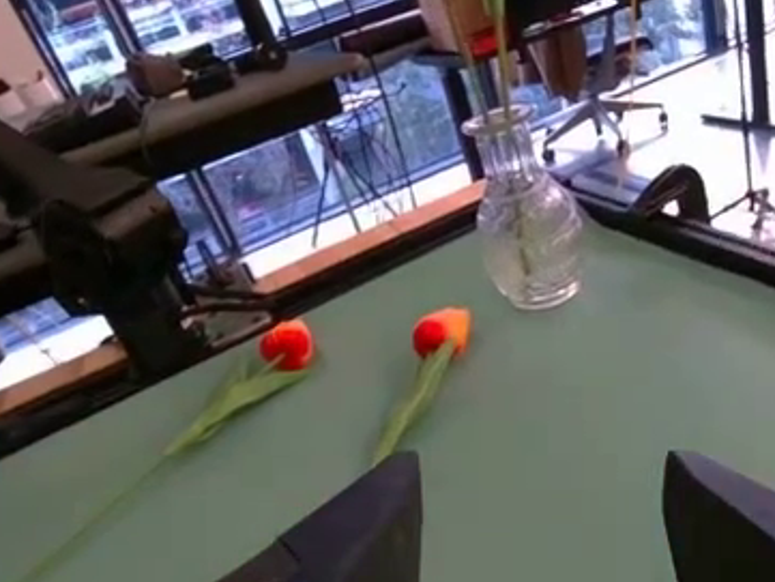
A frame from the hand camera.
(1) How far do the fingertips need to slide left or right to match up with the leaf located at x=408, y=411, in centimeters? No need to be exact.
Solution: Maybe 6 cm left.
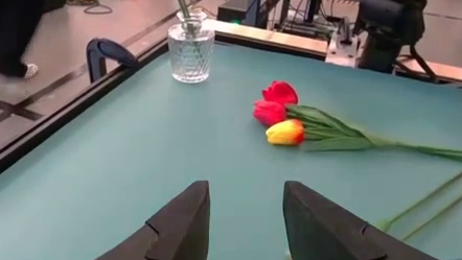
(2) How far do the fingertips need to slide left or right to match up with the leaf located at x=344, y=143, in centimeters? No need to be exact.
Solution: Maybe 14 cm right.
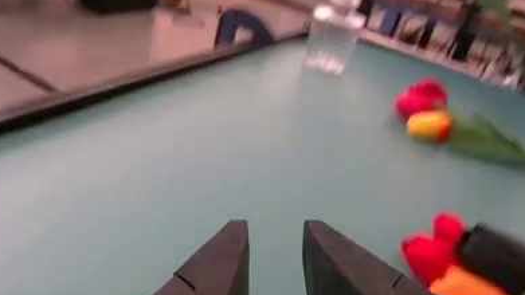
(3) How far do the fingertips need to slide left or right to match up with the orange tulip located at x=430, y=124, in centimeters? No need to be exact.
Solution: Maybe 20 cm right.
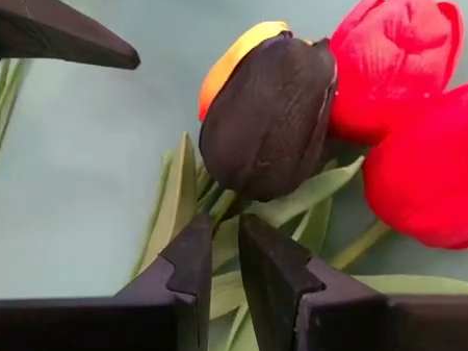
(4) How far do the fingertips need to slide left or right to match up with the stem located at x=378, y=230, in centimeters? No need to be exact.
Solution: Maybe 4 cm right.
